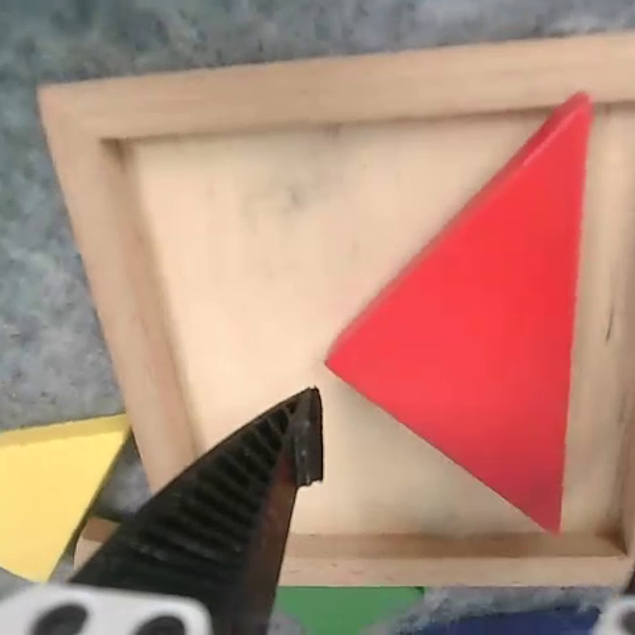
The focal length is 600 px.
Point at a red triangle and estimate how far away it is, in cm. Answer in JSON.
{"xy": [490, 319], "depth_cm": 13.1}
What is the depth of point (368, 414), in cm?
15.5
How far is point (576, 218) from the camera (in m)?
0.120
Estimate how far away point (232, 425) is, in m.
0.158
